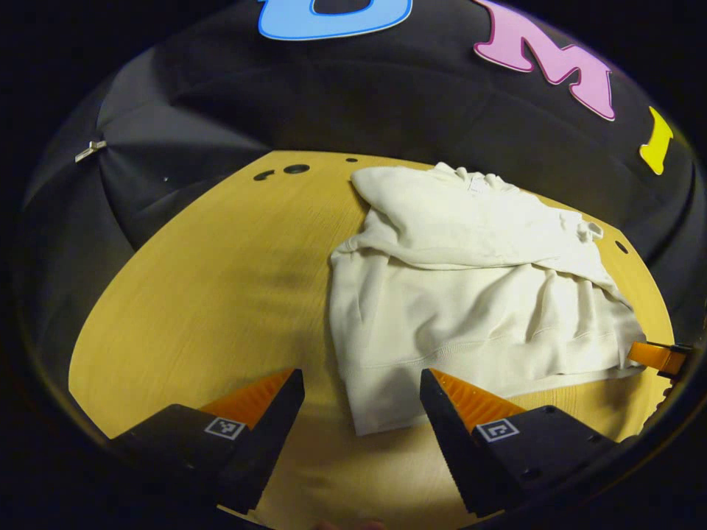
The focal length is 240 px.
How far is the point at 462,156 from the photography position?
415 millimetres

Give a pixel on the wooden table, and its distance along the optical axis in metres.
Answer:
[204,294], 0.216 metres

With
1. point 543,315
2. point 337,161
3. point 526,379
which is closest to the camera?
point 526,379

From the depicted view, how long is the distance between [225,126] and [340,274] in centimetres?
52.0

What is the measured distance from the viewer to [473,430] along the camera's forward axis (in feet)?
0.199

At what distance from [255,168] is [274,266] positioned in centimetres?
36.7

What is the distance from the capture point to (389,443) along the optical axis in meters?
0.121

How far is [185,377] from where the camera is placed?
0.149 m

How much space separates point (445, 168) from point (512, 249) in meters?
0.288

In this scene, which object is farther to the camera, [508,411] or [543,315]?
[543,315]

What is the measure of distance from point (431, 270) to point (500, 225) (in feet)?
0.537

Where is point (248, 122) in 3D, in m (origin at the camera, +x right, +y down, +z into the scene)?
(-0.248, -0.377, 0.413)

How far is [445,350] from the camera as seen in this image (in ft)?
0.552

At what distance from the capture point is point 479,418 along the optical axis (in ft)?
0.232

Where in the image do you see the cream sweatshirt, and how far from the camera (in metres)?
(476, 294), 0.207 metres

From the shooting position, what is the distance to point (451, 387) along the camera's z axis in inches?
4.21

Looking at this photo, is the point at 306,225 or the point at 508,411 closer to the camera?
the point at 508,411

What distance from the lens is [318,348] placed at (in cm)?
18.1

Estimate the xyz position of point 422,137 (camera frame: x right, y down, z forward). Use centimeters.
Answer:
(13.6, -29.8, 40.1)
